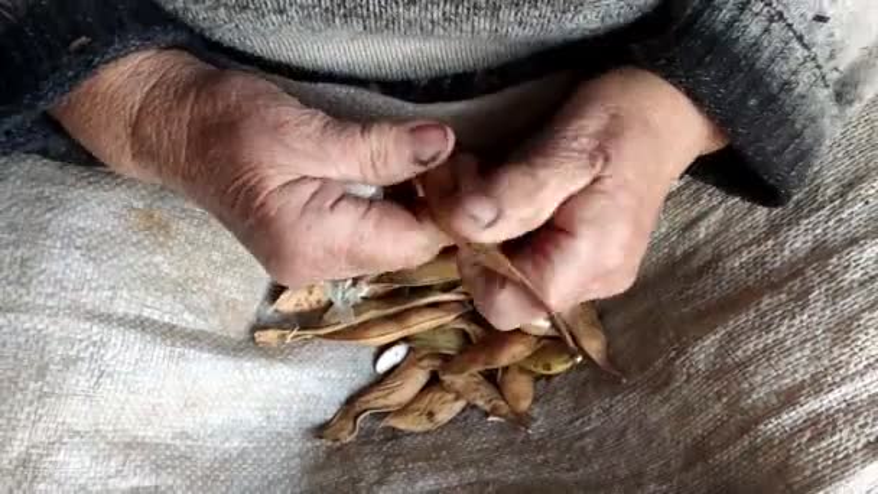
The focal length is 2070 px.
> Which lies at a shorter distance from the camera: the dried bean pod near [426, 410] or the surface at [445, 197]?
the surface at [445, 197]
> Let me check the distance from the surface at [10, 88] to the brown dried husk near [358, 317].
221 mm
> depth from camera for the brown dried husk near [358, 317]
1048 mm
> What's the distance between the dried bean pod near [426, 410] and the surface at [42, 321]?
207 mm
> Depth estimate for the surface at [26, 41], please.
918 mm
> In three-dimensional space, how far apart are the surface at [445, 197] and the surface at [26, 41]?
201 mm
> From where this photo was taken, how far away is the surface at [10, 88]?
926 mm
